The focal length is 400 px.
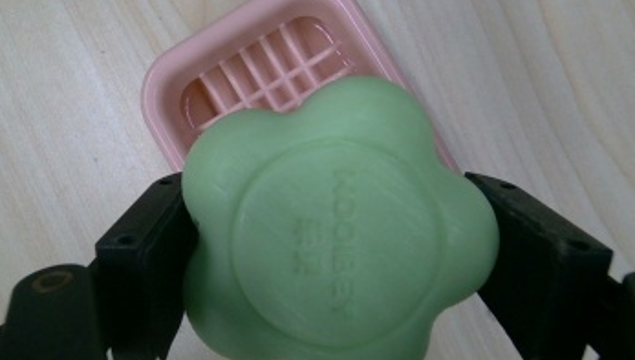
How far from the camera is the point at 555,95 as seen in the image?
0.567 ft

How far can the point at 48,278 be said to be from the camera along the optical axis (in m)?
0.062

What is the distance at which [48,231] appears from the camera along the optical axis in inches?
6.55

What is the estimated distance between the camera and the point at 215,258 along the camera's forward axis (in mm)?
74

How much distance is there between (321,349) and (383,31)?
0.136 metres

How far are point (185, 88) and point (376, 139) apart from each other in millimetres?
95

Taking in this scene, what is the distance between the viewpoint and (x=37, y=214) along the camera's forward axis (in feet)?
0.544

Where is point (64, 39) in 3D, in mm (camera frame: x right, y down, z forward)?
(-109, -61, 162)

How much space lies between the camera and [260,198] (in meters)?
0.068

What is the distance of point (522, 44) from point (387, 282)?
0.477ft

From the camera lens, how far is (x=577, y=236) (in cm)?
7.2

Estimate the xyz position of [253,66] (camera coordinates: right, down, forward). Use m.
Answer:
(-0.024, -0.043, 0.147)

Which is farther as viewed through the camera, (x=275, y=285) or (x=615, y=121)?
(x=615, y=121)

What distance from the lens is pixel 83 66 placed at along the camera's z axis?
0.163 metres

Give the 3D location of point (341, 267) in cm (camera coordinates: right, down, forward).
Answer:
(0.4, 1.5, 6.9)

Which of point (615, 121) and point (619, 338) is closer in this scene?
point (619, 338)

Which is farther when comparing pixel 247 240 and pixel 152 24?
pixel 152 24

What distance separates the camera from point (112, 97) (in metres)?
0.164

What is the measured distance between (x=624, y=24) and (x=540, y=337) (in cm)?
16.2

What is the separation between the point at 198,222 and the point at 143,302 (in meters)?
0.017

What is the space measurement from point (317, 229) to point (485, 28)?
5.62 inches
